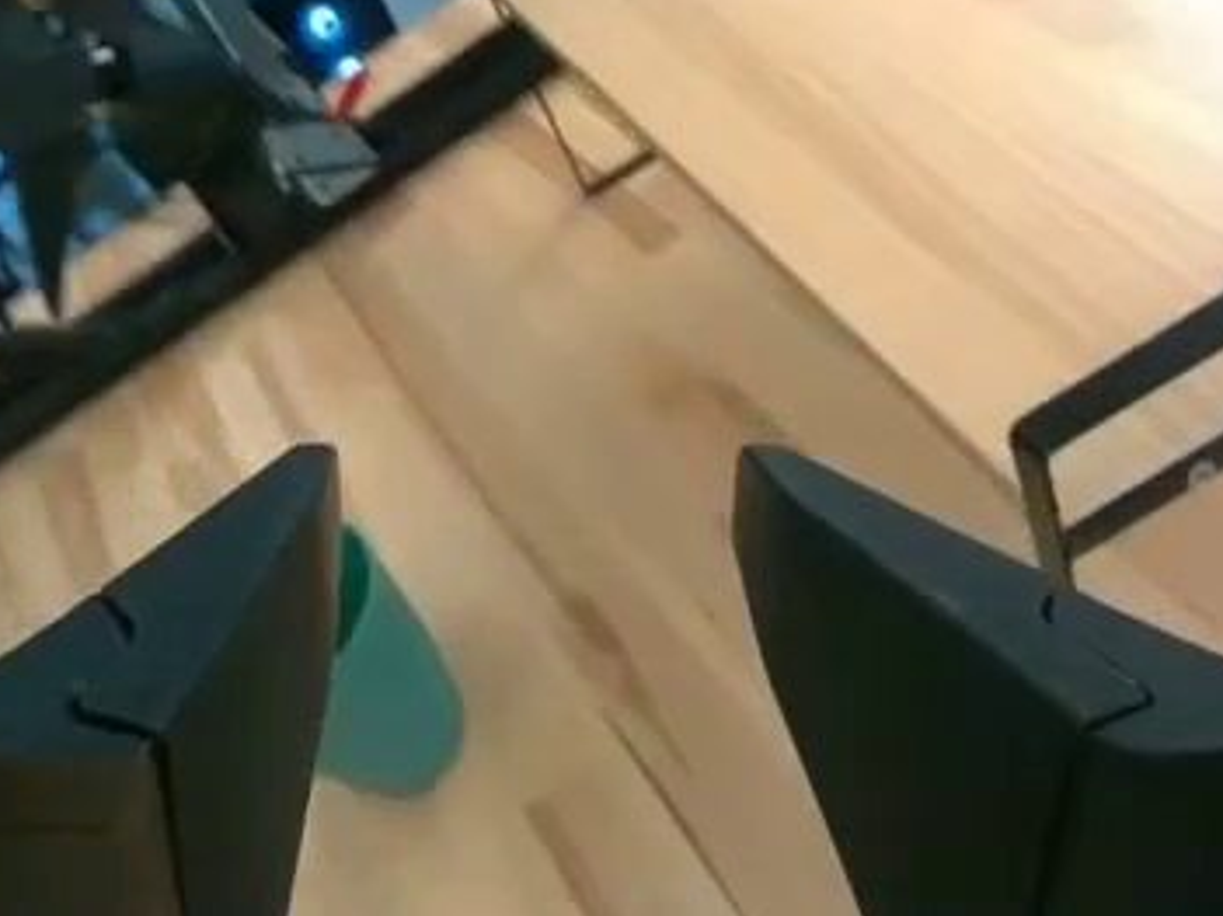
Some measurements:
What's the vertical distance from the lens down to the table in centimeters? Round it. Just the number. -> 39
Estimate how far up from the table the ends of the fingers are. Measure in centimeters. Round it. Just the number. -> 31
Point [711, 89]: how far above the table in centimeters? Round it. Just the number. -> 15
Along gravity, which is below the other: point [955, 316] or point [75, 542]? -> point [75, 542]
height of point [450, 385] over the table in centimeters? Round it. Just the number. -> 0
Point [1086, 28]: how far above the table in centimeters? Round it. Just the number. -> 15
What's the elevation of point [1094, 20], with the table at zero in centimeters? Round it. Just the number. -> 15
